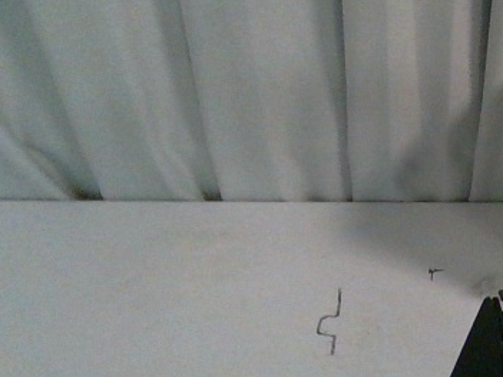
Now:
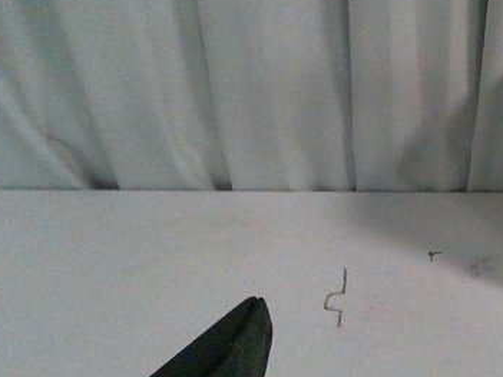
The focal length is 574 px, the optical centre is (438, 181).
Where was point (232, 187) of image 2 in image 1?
[221, 197]
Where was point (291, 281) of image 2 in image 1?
[282, 302]
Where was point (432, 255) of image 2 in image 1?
[432, 273]
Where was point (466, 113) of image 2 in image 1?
[468, 121]
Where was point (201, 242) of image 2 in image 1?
[187, 259]
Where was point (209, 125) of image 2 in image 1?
[196, 134]
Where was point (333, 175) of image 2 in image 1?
[328, 185]
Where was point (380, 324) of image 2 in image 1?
[376, 350]
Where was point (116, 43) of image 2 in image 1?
[95, 48]
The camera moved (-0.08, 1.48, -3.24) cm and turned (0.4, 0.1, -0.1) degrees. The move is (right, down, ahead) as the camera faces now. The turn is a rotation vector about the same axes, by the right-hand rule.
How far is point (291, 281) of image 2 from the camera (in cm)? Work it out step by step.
Match in image 1: (282, 302)
Lens distortion: small
With the camera's turn undone = (282, 302) rotated by (-0.4, -0.1, 0.1) degrees = (280, 306)
Shift in y = 306 - 281 = 25 px
Pixels from centre = 306 - 181 = 125 px
Depth = (focal length * move down - pixels from centre * move ahead) / shift = (574 * 1.48 - 125 * (-3.24)) / 25 = (849.52 - (-405)) / 25 = 1254.52 / 25 = 50.2 cm
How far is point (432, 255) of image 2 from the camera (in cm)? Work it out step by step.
Match in image 1: (432, 273)
Lens distortion: small
With the camera's turn undone = (432, 273) rotated by (-0.4, -0.1, 0.1) degrees = (431, 277)
Shift in y = 277 - 255 = 22 px
Pixels from centre = 277 - 181 = 96 px
Depth = (focal length * move down - pixels from centre * move ahead) / shift = (574 * 1.48 - 96 * (-3.24)) / 22 = (849.52 - (-311.04)) / 22 = 1160.56 / 22 = 52.8 cm
